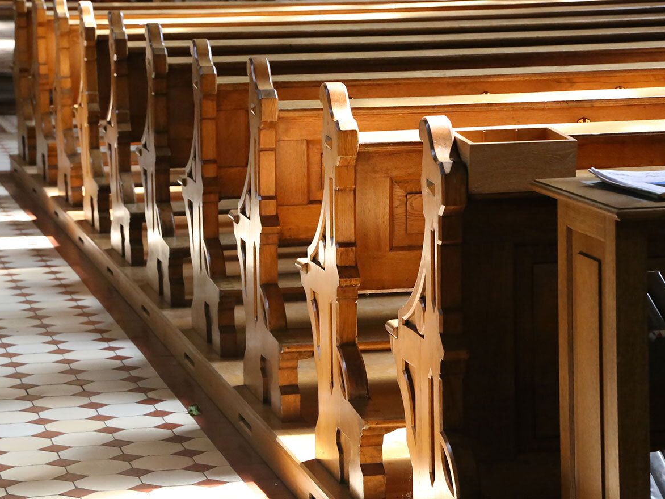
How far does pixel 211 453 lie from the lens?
24.3 feet

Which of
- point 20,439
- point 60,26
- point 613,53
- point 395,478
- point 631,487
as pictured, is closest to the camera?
point 631,487

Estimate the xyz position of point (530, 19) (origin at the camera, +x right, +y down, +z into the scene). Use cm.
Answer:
(127, -148, 1343)

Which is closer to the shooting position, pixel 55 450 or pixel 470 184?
pixel 470 184

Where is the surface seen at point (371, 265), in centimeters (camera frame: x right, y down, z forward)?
(12, 5, 625)

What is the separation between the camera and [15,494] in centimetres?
671

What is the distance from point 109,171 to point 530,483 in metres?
8.50

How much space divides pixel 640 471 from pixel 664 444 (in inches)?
35.7

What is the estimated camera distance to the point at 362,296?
8305 mm

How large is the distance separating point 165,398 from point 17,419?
0.70 m

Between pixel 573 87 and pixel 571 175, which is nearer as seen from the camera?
pixel 571 175

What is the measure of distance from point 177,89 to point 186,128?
235 mm

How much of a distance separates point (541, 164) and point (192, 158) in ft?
14.7

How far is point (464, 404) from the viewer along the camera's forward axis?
492 cm

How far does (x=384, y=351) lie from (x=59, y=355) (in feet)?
7.39

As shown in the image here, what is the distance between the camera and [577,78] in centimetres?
848

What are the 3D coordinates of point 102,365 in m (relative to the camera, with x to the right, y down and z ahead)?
(-1.03, 0.52, 9.34)

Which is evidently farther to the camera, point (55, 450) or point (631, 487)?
point (55, 450)

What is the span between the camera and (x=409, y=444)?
5.40 m

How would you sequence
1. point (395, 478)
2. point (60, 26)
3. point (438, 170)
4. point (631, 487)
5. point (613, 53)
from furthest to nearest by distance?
point (60, 26)
point (613, 53)
point (395, 478)
point (438, 170)
point (631, 487)

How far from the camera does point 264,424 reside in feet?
23.5

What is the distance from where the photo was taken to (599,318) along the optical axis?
379cm

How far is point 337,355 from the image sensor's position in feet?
19.9
